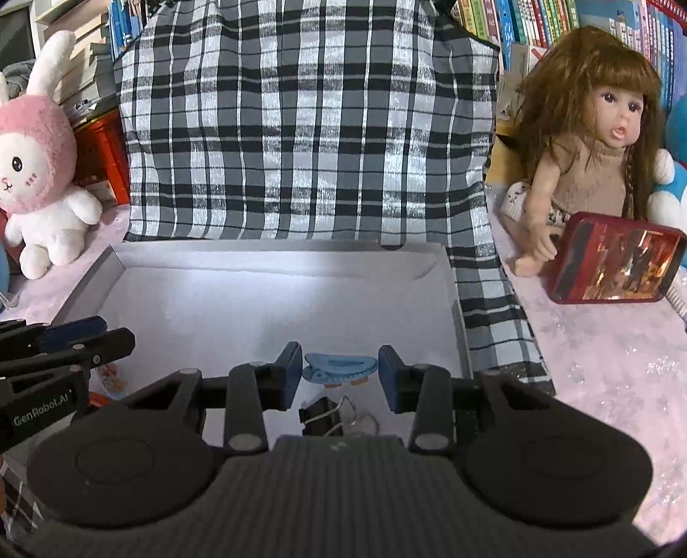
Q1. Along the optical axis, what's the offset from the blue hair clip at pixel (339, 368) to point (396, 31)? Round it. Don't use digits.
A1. nine centimetres

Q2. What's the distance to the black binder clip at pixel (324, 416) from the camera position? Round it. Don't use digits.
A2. fifteen centimetres

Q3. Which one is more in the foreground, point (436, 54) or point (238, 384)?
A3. point (238, 384)

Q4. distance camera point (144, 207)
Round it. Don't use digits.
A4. thirty-one centimetres

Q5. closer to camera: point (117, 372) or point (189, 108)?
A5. point (117, 372)

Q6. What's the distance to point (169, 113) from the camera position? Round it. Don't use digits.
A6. twenty-seven centimetres

